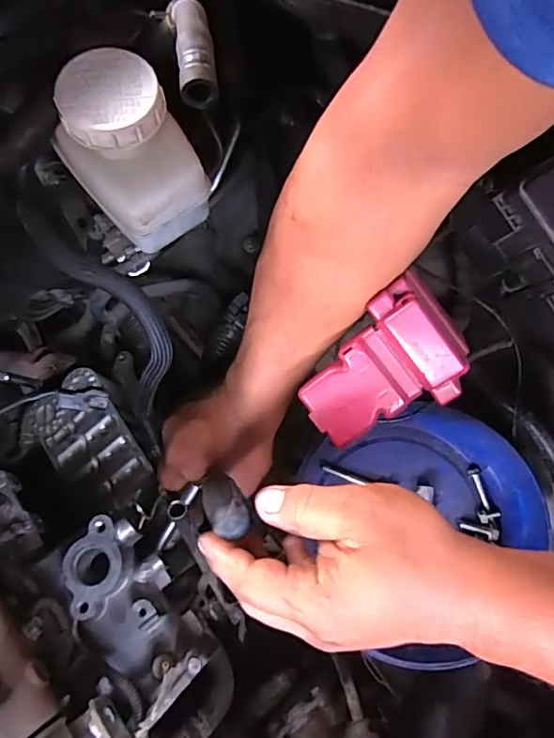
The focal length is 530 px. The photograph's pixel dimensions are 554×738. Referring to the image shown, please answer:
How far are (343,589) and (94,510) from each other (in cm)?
33.0

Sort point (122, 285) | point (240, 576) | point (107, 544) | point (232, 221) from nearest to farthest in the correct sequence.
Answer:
1. point (240, 576)
2. point (122, 285)
3. point (107, 544)
4. point (232, 221)

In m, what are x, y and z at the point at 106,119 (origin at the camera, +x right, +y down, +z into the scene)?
(-0.088, -0.129, 0.276)

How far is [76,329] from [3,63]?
1.230ft

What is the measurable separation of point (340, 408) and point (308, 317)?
0.203 ft

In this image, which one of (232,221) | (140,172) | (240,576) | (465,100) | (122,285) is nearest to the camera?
(465,100)

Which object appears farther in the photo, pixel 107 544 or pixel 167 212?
pixel 107 544

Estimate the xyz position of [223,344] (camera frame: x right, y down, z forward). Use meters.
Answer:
(-0.050, -0.023, 0.494)

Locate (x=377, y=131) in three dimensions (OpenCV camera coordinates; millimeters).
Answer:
(49, -115, 258)

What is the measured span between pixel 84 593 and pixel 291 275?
0.275m

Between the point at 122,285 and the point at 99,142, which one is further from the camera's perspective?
the point at 122,285

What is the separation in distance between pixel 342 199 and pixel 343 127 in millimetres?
35

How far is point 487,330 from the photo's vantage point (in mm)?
450

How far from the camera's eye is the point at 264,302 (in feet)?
1.171

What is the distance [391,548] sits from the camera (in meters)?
0.249

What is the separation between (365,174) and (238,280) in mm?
307

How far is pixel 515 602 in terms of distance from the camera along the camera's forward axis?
241mm

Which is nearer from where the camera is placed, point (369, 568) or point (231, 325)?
point (369, 568)

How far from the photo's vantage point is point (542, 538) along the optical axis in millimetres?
419

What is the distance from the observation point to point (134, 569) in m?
0.414

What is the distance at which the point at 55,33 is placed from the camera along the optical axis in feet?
1.092

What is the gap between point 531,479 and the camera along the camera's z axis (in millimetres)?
424

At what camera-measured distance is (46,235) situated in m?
0.350
